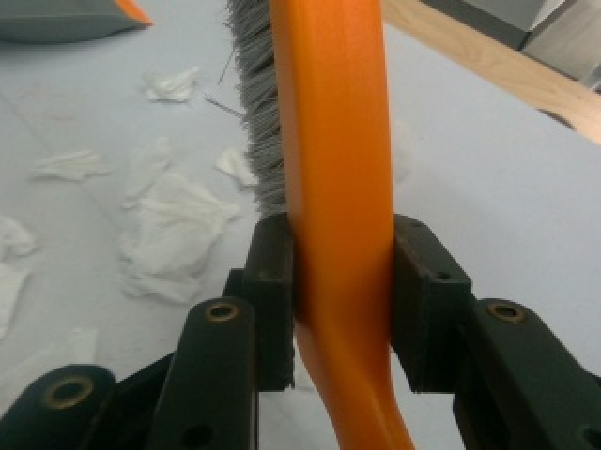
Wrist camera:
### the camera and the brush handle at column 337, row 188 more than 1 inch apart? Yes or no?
Yes

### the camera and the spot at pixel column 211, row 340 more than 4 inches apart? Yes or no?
No

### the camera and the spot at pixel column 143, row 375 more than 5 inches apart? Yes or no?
No

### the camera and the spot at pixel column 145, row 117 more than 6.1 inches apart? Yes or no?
Yes

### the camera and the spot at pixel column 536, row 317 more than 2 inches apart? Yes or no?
Yes

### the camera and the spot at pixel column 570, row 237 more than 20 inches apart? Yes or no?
No

